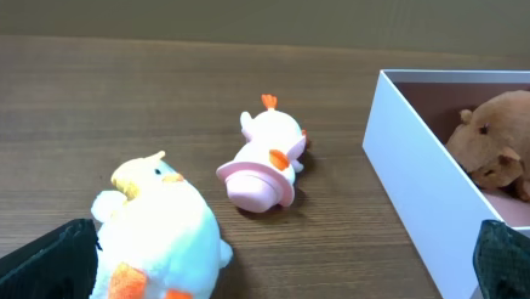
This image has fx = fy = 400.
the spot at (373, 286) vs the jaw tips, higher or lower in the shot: Lower.
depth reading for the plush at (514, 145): 33.1 centimetres.
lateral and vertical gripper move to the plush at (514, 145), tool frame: Right: 19.1 centimetres, down: 10.8 centimetres.
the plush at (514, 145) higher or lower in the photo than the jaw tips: Higher.
